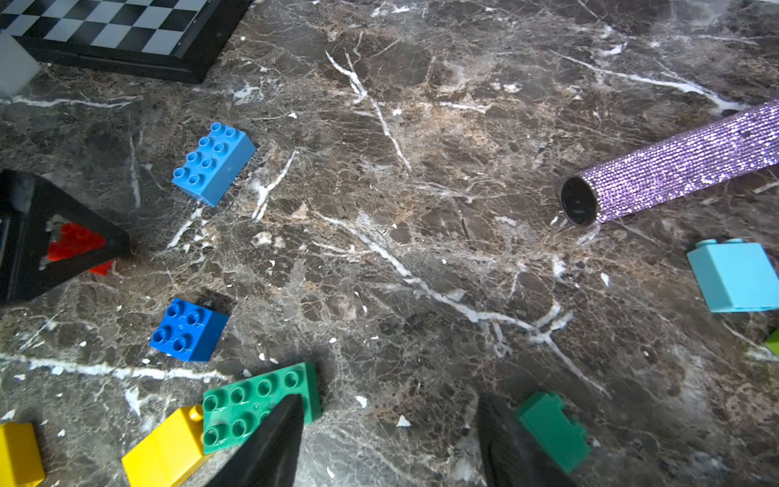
<question>Tell me the sideways distance I'd have to cover to line up with the yellow brick near [166, 457]. (in inches) Round it.</question>
<answer>left: 5 inches</answer>
<question>Which way should the end effector shift to line up with the small blue brick near [207, 175], left or right?</question>
<answer>left</answer>
<question>how far ahead of the gripper tips is the yellow brick near [166, 457] along its axis
(in inches) Round it.</question>
<answer>1 inch</answer>
<question>In the tool frame, where vertically is the yellow brick near [166, 457] compared with the gripper's line of pointing? (in inches) Round it.</question>
<answer>down: 3 inches</answer>
<question>how far ahead along the gripper direction is the small blue brick near [207, 175]
(in inches) Round it.</question>
<answer>6 inches</answer>
<question>Do the fingers need to come up or go down in the wrist cam's view to aim at the small blue brick near [207, 175]?</question>
<answer>up</answer>
